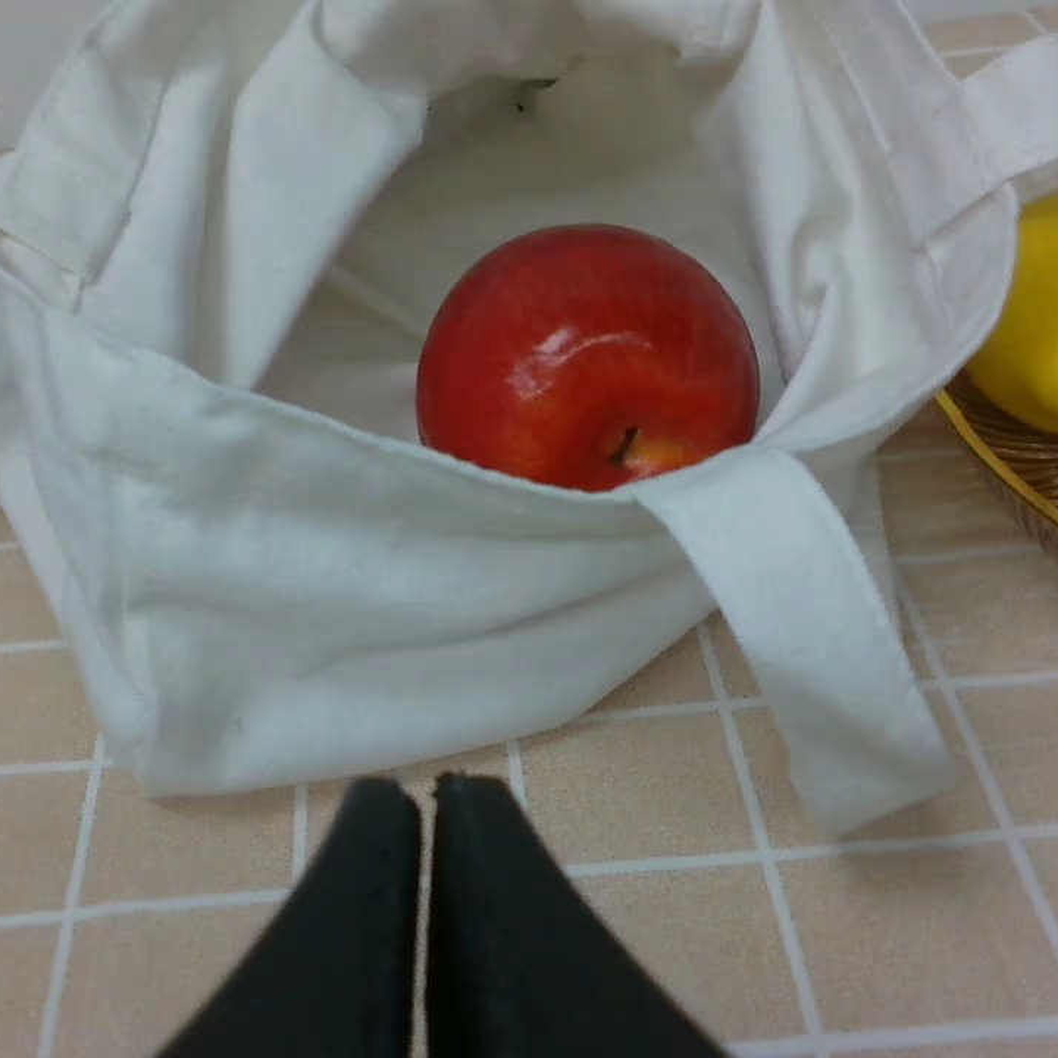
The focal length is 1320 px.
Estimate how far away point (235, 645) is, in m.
0.25
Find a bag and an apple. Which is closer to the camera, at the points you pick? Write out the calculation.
Bag: pixel (275, 573), depth ≈ 23.2 cm
Apple: pixel (585, 356), depth ≈ 28.0 cm
Compare the depths: 23.2 < 28.0
Answer: bag
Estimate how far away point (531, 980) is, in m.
0.08
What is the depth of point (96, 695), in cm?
26.7
